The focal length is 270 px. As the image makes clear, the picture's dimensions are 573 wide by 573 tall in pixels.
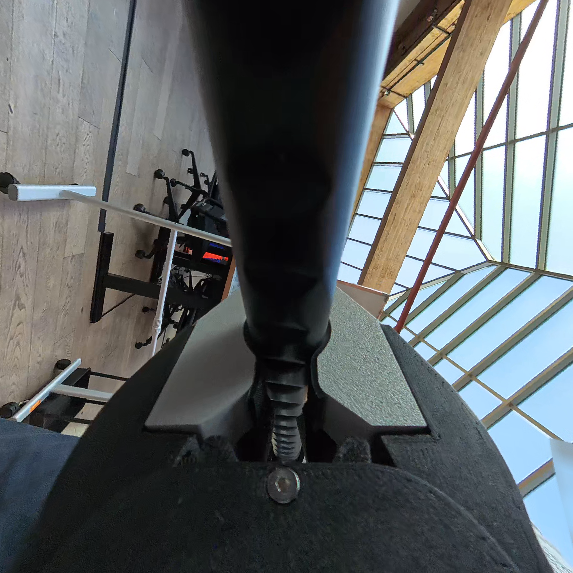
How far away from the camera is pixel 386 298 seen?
4.268ft

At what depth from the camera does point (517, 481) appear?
10.637 feet

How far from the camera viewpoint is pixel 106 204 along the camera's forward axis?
3.442 feet

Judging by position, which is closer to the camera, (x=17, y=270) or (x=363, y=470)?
(x=363, y=470)

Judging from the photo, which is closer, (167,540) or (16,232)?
(167,540)

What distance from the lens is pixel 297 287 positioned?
0.218 feet

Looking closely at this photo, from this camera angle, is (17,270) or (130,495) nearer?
(130,495)

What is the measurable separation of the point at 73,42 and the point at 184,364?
4.936 feet

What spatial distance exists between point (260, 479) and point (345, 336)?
5.0 centimetres

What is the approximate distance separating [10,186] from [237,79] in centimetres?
116.9

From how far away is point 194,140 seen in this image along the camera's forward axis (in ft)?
9.62

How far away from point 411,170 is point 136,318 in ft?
14.25

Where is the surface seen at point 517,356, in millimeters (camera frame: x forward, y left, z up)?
(4388, -3855, -1165)

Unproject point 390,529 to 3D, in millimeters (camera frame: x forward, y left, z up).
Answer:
(43, -17, -40)

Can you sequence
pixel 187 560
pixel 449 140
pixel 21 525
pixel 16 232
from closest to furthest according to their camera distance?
pixel 187 560 < pixel 21 525 < pixel 16 232 < pixel 449 140

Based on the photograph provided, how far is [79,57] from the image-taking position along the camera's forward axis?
1.07 metres

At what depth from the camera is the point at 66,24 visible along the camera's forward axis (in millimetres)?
981

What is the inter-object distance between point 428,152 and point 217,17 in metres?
5.18

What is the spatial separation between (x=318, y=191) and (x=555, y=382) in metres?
5.52

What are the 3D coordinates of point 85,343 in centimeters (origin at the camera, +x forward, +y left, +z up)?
(168.5, 123.6, -35.6)

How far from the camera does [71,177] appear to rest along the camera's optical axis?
46.87 inches

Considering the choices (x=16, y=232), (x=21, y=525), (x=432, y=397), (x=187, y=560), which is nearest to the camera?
(x=187, y=560)

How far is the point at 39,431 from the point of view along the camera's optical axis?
311 mm
